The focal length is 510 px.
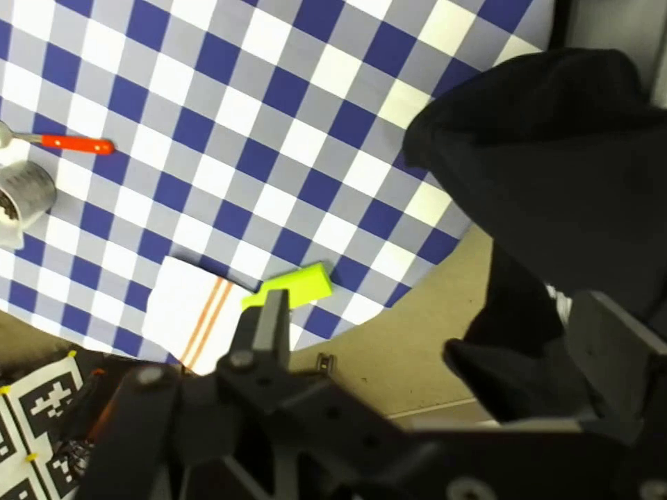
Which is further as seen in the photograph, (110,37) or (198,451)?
(110,37)

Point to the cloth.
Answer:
(588, 180)

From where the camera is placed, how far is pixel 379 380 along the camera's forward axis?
64.76 inches

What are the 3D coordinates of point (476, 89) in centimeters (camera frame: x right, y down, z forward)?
(12.9, -14.4, 46.0)

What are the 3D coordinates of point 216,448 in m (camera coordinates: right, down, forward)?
(-0.026, 0.044, 0.113)

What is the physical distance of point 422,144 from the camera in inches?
19.11

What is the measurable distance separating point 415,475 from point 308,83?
516 mm

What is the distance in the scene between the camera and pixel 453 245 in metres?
0.608

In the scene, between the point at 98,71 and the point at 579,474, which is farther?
the point at 98,71

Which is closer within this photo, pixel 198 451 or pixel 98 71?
pixel 198 451

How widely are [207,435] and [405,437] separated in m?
0.047

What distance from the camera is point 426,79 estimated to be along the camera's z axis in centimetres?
52.7

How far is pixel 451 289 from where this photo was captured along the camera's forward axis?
1.458 m

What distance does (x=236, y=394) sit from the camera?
10.6cm

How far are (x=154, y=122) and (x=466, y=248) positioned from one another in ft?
3.277

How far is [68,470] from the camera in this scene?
5.384ft

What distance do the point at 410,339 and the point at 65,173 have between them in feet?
3.769

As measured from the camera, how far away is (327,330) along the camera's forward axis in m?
0.686
